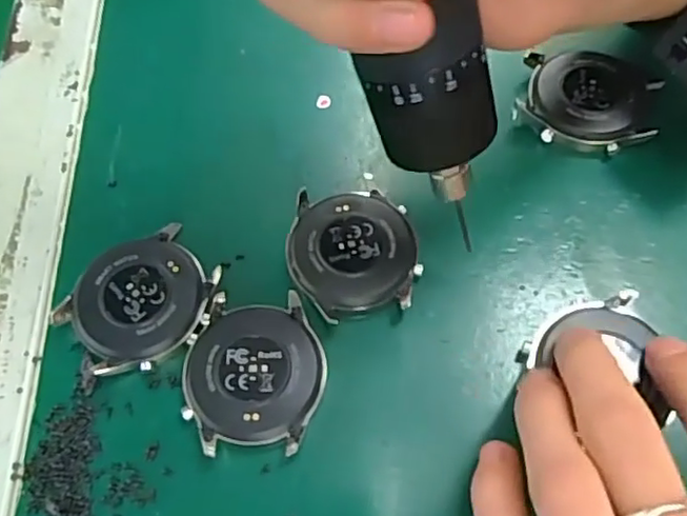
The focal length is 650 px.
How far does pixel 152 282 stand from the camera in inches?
8.78

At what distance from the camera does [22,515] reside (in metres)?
0.199

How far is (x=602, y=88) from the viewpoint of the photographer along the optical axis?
0.841ft

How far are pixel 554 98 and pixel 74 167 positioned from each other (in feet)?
0.625

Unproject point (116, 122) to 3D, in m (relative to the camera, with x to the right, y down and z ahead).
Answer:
(-0.094, -0.056, 0.270)

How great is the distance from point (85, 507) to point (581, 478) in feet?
0.476

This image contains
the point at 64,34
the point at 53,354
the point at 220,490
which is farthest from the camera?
the point at 64,34

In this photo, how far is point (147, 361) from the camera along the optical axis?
0.706 ft

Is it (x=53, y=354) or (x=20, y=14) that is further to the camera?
(x=20, y=14)

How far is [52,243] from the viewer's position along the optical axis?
24.2 centimetres

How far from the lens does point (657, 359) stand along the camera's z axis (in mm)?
200

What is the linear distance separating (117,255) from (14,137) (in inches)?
3.20

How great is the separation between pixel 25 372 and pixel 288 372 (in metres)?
0.091

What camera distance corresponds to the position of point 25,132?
267 millimetres

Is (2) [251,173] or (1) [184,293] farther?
(2) [251,173]

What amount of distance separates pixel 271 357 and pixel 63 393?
7.2 cm

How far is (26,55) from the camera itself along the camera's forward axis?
0.284m

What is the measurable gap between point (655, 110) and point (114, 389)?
0.227m

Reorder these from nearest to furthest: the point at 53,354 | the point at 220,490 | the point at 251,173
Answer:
the point at 220,490, the point at 53,354, the point at 251,173

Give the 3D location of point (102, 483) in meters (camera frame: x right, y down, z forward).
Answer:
(-0.076, 0.071, 0.203)

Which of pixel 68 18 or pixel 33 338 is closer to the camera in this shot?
pixel 33 338

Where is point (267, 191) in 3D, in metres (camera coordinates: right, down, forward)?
(-0.029, -0.026, 0.253)

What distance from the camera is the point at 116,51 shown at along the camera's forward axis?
29.1 centimetres
